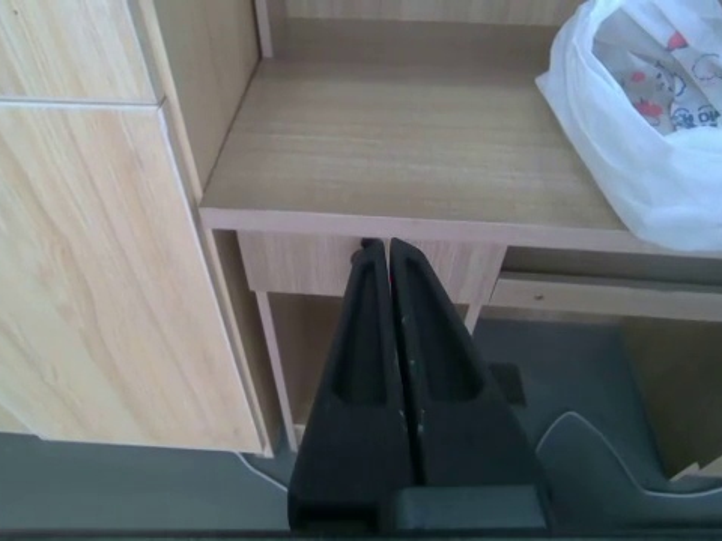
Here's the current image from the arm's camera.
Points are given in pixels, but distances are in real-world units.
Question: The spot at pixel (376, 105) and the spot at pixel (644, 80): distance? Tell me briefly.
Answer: The distance is about 12.9 inches.

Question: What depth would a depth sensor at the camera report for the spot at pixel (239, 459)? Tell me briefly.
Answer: Somewhere near 36.2 inches.

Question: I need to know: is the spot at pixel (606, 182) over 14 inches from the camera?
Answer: yes

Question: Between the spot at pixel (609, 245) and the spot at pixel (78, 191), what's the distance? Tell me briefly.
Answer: Around 19.4 inches, point to point.

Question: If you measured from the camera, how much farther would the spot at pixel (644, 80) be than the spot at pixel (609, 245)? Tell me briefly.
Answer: Depth difference is 5.6 inches.

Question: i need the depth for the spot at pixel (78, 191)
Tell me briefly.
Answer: Roughly 17.4 inches.

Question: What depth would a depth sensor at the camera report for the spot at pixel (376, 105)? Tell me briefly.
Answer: The depth is 23.1 inches.

